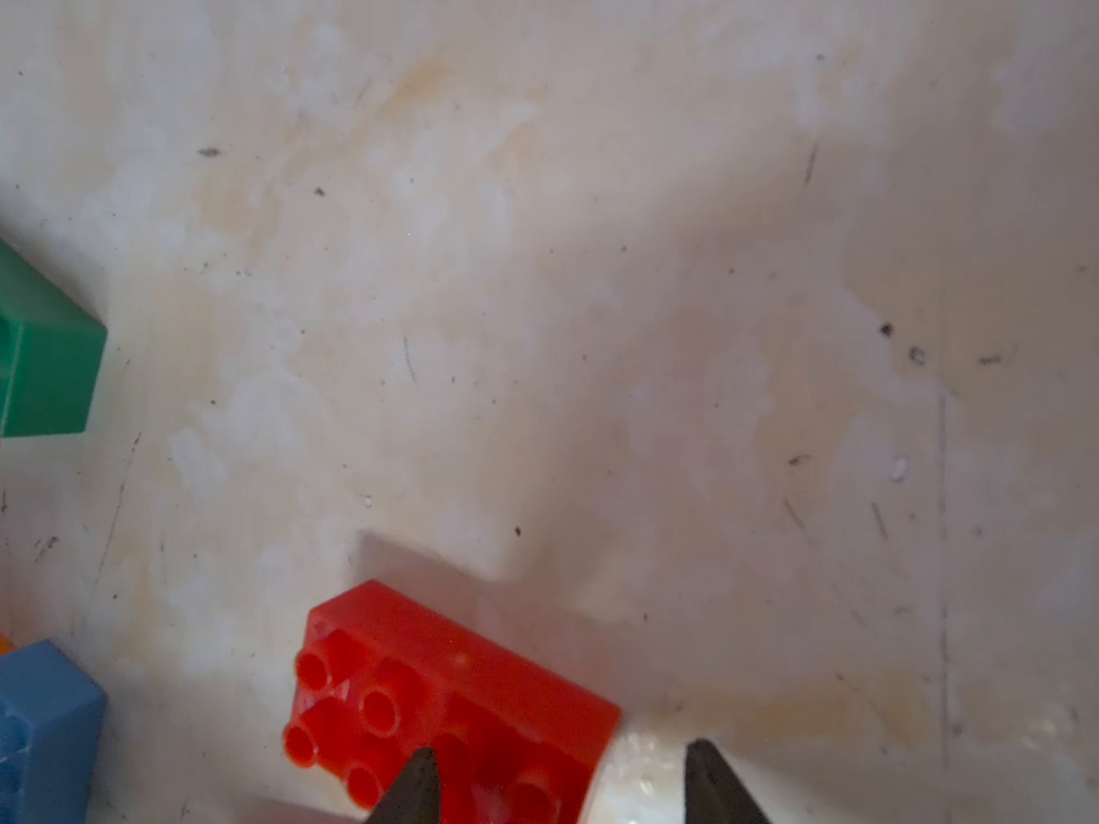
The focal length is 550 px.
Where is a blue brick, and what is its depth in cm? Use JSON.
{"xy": [28, 708], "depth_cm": 16.1}
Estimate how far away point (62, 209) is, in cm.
15.6
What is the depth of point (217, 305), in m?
0.14
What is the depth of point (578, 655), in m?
0.12
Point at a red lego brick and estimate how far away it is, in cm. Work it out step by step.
Position in the image: (403, 680)
Opposite edges: (295, 667), (579, 814)
Span in pixels = sqrt((579 - 295)**2 + (814 - 667)**2) = 320 px
Actual span ~ 6.4 cm
Depth = focal length * actual span / span in pixels = 550 * 6.4 / 320 = 11.0 cm
